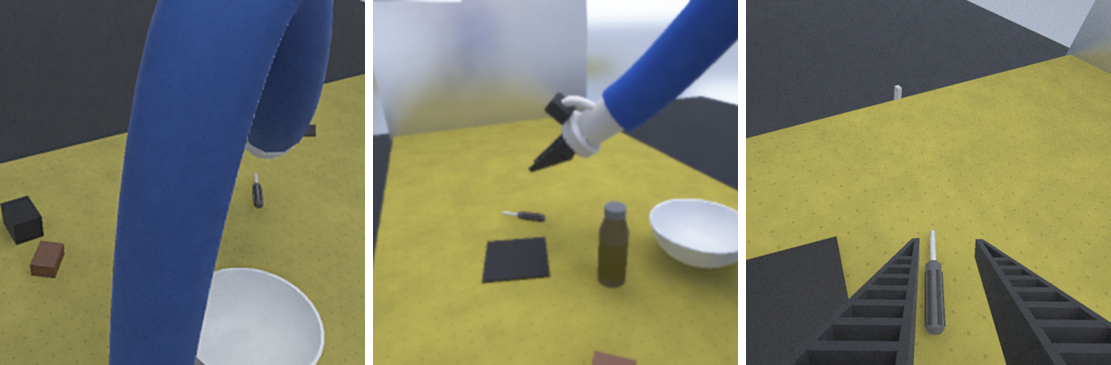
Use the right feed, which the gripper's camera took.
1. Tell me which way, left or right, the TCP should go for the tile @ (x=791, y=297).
left
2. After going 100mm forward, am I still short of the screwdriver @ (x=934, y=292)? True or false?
false
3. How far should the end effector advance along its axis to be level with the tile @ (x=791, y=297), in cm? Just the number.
6.8
